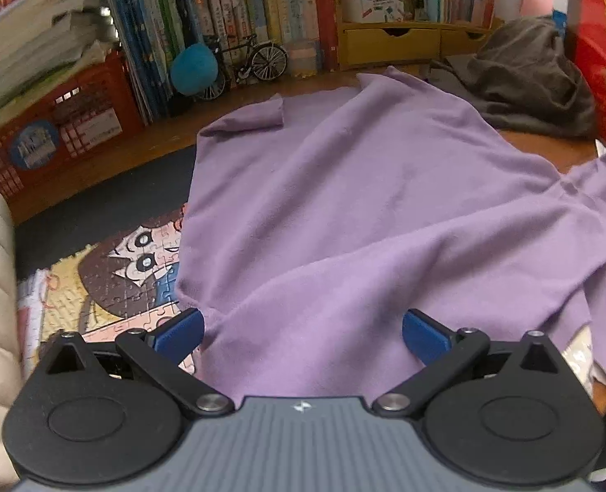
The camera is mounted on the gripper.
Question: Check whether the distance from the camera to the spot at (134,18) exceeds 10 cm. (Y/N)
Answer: Y

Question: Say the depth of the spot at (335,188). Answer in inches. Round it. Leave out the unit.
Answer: 9

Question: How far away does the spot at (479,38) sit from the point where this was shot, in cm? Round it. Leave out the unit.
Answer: 53

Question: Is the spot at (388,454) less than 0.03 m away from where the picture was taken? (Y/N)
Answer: N

